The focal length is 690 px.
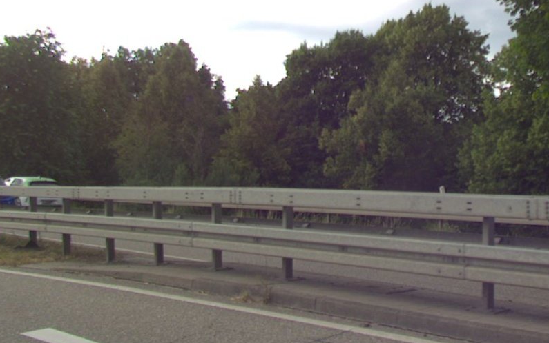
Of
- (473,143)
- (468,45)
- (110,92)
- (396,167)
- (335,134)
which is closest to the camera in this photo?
(473,143)

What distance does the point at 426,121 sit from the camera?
36725 millimetres

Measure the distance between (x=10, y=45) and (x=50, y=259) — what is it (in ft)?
108

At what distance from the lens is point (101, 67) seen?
5758 centimetres

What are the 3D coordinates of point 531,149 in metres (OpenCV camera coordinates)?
(10.60, -0.89, 27.54)

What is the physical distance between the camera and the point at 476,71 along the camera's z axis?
40.2 m

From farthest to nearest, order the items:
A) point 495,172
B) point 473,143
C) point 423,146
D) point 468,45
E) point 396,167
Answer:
point 468,45
point 423,146
point 396,167
point 473,143
point 495,172

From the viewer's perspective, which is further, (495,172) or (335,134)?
(335,134)

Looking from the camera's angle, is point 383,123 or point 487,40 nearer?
point 383,123

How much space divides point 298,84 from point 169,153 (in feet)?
48.0

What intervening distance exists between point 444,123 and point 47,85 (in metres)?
24.1

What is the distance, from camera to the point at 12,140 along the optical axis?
39090 mm

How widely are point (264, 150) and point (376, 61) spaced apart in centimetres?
916

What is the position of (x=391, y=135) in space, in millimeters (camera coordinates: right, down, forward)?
(6026, -1770, 34740)

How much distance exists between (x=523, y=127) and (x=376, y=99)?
15.2 meters

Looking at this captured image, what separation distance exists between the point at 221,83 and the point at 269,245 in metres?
57.6

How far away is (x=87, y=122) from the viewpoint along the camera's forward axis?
4634 centimetres

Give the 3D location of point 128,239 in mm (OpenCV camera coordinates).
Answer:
(-2001, 916, 9888)

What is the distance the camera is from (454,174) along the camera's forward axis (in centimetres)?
3785

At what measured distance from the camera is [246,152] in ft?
137

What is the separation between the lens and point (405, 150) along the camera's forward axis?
35561 millimetres

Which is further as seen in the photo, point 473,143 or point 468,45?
point 468,45

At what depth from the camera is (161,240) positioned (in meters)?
9.36
